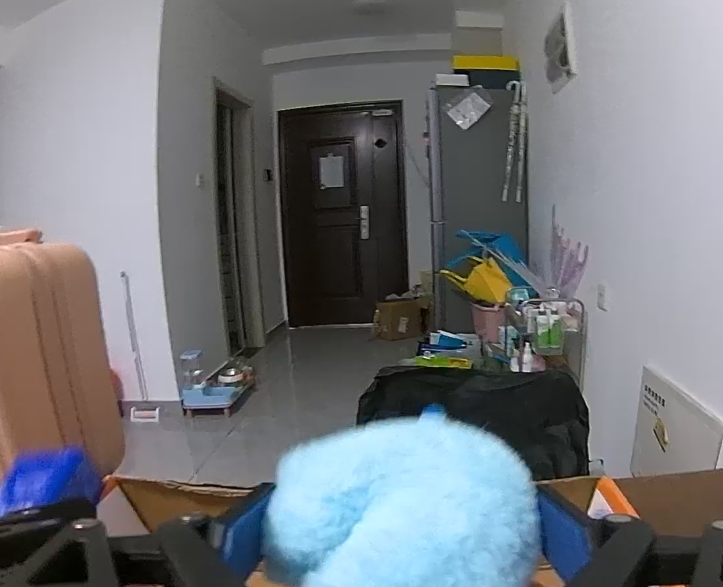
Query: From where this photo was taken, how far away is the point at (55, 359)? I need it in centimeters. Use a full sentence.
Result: From the viewpoint of this photo, the point at (55, 359) is 32.6 cm away.
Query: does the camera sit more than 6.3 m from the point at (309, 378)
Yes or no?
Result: no
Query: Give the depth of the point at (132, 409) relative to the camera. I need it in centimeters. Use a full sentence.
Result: The point at (132, 409) has a depth from the camera of 265.7 cm.
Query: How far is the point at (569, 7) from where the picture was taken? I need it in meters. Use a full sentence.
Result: The depth of the point at (569, 7) is 1.616 m.
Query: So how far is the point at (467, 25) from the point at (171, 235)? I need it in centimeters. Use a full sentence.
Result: The distance from the point at (467, 25) to the point at (171, 235) is 247.4 cm.
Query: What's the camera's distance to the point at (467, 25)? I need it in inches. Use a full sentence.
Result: From the viewpoint of this photo, the point at (467, 25) is 124.1 in away.
